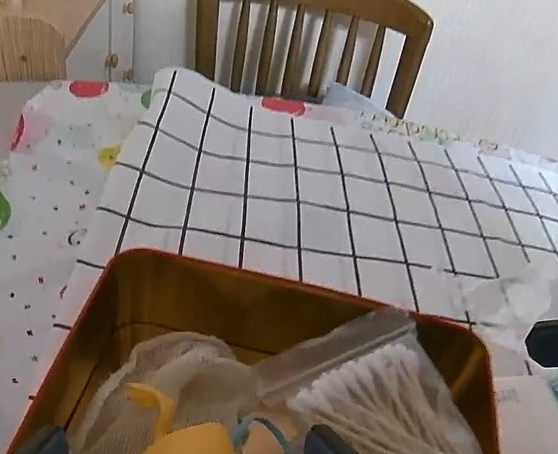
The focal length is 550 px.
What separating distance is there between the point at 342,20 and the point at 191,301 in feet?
3.013

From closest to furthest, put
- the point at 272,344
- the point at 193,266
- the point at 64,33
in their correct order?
the point at 193,266 → the point at 272,344 → the point at 64,33

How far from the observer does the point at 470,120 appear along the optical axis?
1.274 m

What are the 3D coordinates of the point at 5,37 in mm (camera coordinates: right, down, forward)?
(-265, -202, 486)

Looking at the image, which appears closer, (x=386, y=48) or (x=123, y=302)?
(x=123, y=302)

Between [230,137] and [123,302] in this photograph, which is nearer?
[123,302]

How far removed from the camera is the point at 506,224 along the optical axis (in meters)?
0.441

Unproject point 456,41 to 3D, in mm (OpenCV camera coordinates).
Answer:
(406, -421, 1149)

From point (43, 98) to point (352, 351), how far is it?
0.358 m

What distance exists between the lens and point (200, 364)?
225mm

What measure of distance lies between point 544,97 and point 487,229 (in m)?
1.009

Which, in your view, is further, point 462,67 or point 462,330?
point 462,67

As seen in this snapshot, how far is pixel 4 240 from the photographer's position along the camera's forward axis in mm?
322

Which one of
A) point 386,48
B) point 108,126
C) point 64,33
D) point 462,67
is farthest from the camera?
point 462,67

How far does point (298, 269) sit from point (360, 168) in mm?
143

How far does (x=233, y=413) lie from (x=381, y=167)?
0.299m

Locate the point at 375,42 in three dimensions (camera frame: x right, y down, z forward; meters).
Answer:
(0.195, -0.360, 1.024)

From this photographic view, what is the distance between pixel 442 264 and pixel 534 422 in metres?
0.145

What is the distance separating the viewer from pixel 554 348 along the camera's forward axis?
18.9cm

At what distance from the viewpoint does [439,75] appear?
3.940ft

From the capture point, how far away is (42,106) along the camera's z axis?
432 millimetres

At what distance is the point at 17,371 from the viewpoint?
9.87 inches

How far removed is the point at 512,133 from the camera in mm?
1300
